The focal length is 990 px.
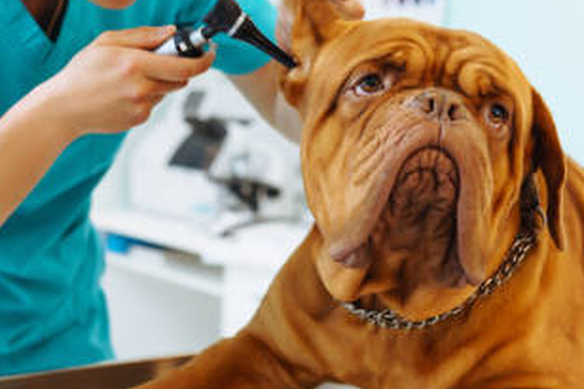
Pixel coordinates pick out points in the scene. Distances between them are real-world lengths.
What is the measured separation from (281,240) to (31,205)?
1.63m

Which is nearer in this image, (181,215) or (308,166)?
(308,166)

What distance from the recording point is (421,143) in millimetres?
767

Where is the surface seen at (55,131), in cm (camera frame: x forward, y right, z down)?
(96, -23, -6)

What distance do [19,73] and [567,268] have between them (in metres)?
0.68

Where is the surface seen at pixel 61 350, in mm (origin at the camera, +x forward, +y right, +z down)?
(1329, -309, 209)

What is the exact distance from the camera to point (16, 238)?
49.3 inches

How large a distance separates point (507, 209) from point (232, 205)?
2269 millimetres

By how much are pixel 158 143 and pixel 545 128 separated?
2.68 metres

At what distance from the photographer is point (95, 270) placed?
1.42 metres

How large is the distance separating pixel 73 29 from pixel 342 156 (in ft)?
1.65

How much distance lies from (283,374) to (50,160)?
0.32 m

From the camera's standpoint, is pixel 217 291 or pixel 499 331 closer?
pixel 499 331

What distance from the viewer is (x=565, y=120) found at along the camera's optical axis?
257 cm

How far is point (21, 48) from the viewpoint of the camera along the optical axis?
3.86 feet

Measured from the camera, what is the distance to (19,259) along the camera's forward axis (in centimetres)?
125

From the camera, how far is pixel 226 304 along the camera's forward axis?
2.75 m

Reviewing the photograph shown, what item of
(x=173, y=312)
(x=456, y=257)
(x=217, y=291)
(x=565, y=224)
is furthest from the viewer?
(x=173, y=312)

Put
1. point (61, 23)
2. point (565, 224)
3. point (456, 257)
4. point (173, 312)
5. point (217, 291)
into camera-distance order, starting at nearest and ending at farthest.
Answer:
1. point (456, 257)
2. point (565, 224)
3. point (61, 23)
4. point (217, 291)
5. point (173, 312)

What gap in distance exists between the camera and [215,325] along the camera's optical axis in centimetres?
343

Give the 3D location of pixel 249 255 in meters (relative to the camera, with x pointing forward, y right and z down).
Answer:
(2.69, -0.12, 0.16)

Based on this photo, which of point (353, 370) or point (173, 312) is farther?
point (173, 312)

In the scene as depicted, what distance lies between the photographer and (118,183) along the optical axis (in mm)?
3761
